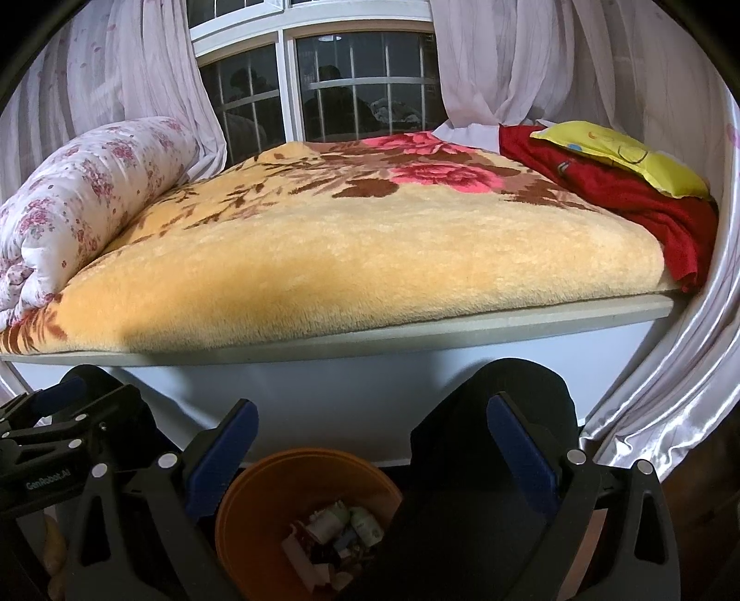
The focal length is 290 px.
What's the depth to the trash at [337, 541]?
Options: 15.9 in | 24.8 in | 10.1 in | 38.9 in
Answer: 15.9 in
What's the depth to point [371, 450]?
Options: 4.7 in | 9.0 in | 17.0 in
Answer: 17.0 in
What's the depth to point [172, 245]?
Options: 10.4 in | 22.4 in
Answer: 10.4 in
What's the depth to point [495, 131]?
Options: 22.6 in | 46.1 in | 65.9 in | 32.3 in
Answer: 22.6 in
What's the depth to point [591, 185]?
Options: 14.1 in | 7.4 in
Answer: 14.1 in
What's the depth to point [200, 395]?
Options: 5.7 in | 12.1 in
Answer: 12.1 in
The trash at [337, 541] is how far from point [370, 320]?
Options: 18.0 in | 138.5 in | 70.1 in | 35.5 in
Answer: 18.0 in
